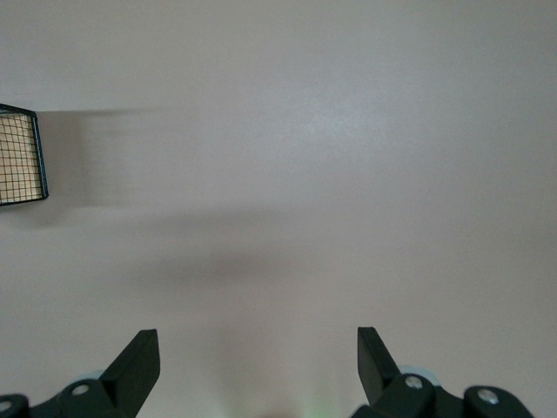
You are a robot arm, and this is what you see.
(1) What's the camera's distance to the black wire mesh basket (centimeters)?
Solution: approx. 59.1 cm
